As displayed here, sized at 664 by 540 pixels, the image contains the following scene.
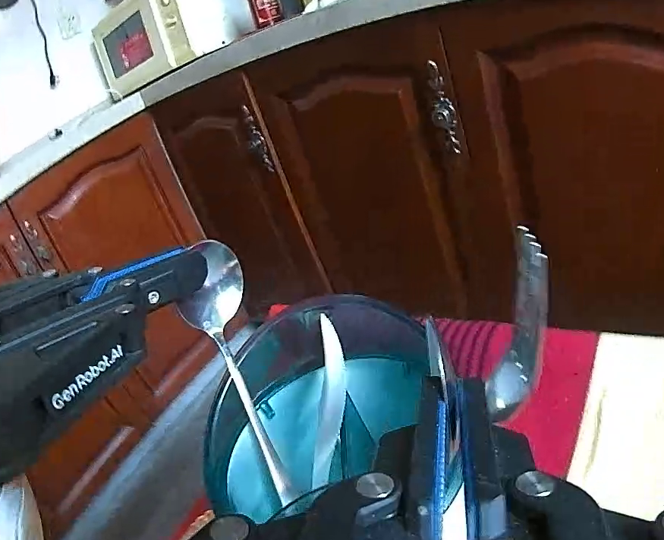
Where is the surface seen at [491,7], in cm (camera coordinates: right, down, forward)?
(18.6, -33.8, 50.6)

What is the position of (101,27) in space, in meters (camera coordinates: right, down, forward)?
(-0.820, -0.780, 1.280)

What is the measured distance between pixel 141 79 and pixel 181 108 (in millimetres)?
454

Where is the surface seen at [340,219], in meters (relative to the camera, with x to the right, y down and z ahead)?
(0.015, -0.098, 0.918)

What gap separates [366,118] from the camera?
73.5cm

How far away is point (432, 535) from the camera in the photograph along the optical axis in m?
0.069

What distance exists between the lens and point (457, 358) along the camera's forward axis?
0.295 m

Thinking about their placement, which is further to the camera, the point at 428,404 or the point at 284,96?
the point at 284,96

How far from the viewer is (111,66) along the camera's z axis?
136.2 centimetres

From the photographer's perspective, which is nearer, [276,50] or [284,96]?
[276,50]

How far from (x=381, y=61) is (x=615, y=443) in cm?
60.8

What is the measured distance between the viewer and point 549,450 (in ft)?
0.779

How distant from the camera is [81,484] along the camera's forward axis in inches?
38.90

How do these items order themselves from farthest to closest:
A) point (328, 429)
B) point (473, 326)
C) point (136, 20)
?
point (136, 20)
point (473, 326)
point (328, 429)

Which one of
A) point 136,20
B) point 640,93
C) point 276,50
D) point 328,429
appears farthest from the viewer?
point 136,20

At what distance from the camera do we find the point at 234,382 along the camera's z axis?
0.713 ft

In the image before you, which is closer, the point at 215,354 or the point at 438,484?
the point at 438,484

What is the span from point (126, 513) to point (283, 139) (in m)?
1.004

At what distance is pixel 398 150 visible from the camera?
2.414ft

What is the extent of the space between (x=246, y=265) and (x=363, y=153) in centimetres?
55.4

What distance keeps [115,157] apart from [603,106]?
40.50 inches

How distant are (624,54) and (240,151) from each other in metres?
0.747

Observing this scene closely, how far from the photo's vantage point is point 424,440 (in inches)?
3.58
